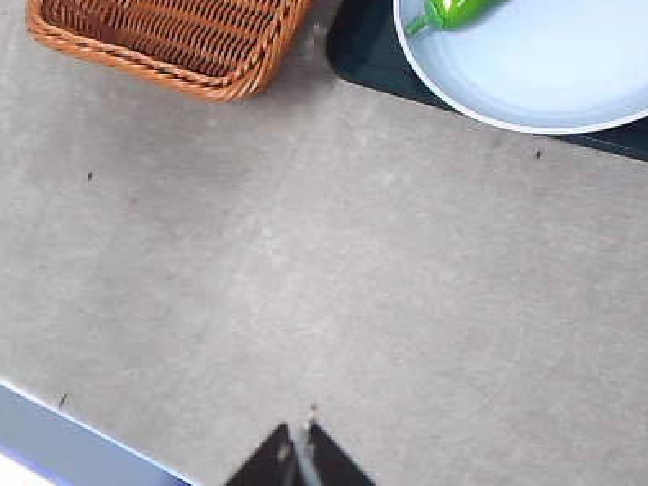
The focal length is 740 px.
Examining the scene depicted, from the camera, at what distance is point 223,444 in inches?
16.78

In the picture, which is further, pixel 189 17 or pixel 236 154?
pixel 189 17

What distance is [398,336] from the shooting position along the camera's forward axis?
0.418m

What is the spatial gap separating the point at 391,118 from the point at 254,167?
9.3 cm

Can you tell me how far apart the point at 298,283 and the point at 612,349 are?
178mm

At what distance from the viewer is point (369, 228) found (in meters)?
0.446

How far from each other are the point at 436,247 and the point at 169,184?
0.188 metres

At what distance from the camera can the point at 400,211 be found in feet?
1.458

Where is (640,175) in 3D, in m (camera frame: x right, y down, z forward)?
(0.171, -0.036, 0.411)

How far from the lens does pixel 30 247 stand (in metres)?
0.516

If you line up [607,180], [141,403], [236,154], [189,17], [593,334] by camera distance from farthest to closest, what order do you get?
[189,17], [236,154], [141,403], [607,180], [593,334]

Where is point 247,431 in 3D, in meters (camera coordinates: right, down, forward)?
(-0.045, 0.111, 0.425)

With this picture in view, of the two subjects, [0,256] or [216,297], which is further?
[0,256]

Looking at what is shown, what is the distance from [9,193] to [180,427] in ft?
0.752

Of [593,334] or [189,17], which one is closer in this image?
[593,334]

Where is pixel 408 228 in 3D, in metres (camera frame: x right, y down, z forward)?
(0.050, -0.009, 0.439)

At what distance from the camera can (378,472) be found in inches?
15.55

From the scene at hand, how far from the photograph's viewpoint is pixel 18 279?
510 millimetres

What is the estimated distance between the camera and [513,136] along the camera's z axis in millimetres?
440

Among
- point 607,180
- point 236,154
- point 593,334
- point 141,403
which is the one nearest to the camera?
point 593,334

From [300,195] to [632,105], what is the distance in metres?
0.194

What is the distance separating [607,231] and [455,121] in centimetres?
11.1

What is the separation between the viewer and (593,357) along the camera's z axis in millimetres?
385
